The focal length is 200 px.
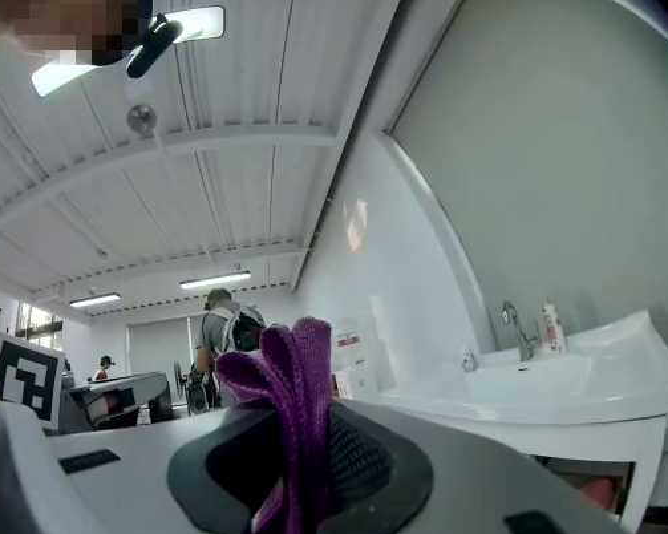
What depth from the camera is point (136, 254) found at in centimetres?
217.4

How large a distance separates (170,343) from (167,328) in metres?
0.367

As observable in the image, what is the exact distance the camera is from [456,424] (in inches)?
19.27

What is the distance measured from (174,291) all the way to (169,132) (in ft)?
11.419

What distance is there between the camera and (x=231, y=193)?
6.846ft

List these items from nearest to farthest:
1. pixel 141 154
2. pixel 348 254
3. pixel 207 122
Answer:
pixel 141 154, pixel 207 122, pixel 348 254

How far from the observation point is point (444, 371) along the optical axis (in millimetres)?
1095

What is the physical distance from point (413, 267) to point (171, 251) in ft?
10.442

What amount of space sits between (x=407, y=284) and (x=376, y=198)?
74.5 centimetres

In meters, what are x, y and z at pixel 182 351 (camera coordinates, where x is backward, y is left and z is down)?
(-3.572, 3.474, 1.877)

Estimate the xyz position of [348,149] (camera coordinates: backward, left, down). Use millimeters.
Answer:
(-1921, -166, -1173)

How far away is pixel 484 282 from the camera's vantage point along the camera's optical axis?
3.461 feet

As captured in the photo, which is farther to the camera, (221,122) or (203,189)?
(203,189)

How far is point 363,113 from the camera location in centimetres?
159.0

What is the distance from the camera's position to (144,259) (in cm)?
234.4

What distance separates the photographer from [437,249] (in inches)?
45.51

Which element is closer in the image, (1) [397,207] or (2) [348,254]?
(1) [397,207]
